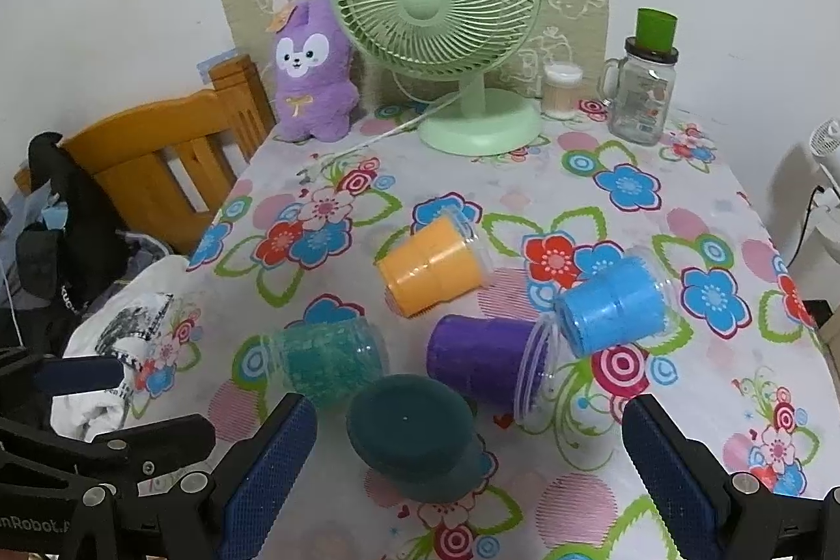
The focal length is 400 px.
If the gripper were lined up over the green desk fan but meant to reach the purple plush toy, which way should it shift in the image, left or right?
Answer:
left
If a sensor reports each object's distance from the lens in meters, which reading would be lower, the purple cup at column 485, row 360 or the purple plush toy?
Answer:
the purple cup
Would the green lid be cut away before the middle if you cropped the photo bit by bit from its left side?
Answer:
no
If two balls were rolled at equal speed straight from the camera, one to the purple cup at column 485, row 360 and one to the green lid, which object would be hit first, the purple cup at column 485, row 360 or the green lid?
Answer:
the purple cup
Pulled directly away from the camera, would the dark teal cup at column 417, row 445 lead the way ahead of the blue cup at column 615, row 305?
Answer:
no
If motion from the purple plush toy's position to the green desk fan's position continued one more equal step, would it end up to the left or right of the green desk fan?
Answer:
right
